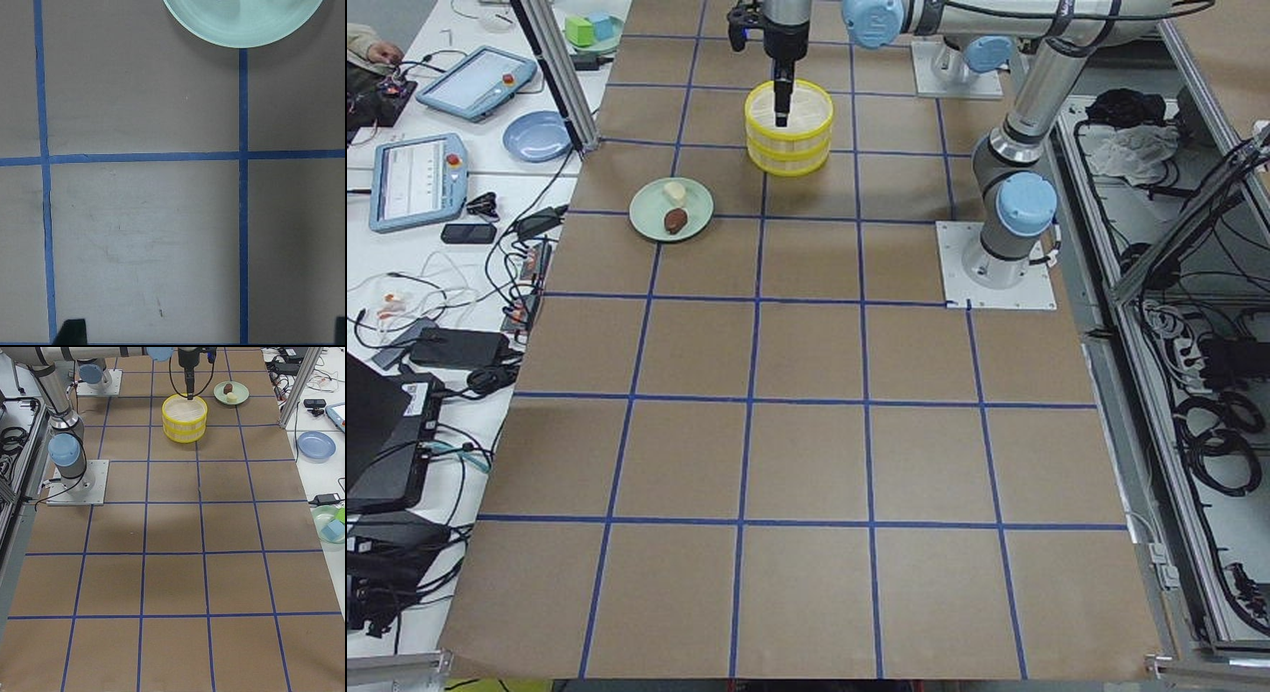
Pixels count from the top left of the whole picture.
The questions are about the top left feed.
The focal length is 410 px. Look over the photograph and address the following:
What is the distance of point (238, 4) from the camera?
467 millimetres

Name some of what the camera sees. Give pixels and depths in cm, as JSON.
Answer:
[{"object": "plate", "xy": [244, 19], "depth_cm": 46.7}]

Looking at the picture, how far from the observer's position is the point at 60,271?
0.507 meters

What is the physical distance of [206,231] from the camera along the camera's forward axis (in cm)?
49.2

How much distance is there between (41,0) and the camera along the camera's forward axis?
19.10 inches

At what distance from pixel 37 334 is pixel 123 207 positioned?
0.199 m

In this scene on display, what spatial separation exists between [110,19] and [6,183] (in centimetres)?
23.6

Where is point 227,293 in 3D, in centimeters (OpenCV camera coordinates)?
(6.7, 15.0, 49.6)

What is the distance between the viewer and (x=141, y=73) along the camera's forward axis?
1.589 feet

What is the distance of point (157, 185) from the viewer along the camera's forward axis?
49.2 centimetres

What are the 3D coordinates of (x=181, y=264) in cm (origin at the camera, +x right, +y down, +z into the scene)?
(1.1, 11.4, 49.7)

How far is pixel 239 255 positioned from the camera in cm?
49.2

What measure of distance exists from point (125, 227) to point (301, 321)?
0.246m

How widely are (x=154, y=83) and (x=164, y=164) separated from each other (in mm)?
97

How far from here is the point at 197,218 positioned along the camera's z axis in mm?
492
